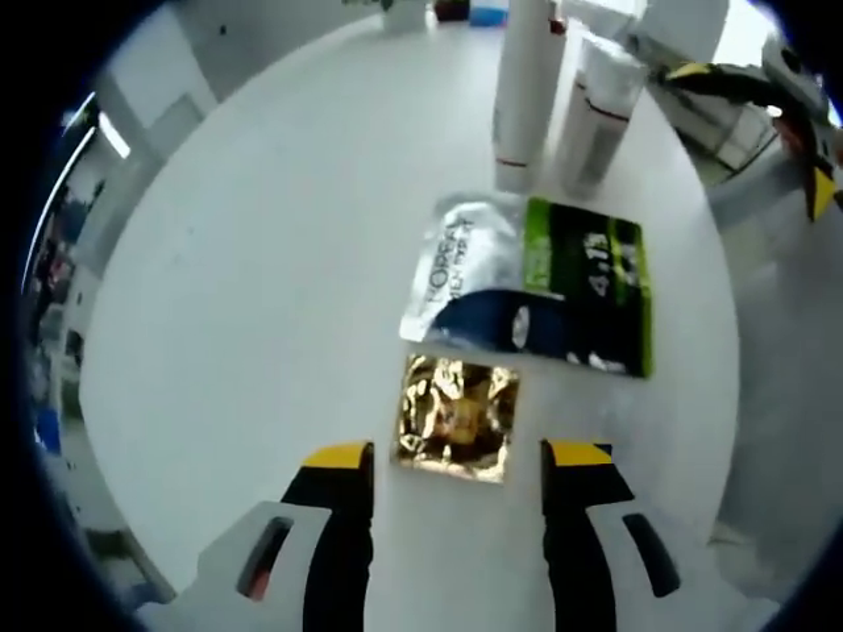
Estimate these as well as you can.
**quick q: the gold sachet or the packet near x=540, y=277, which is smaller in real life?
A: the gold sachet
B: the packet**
A

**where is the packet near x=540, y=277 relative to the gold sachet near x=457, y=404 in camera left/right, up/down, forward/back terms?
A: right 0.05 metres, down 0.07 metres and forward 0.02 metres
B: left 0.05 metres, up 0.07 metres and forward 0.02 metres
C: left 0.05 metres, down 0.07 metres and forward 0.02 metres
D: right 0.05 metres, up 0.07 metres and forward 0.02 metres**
D

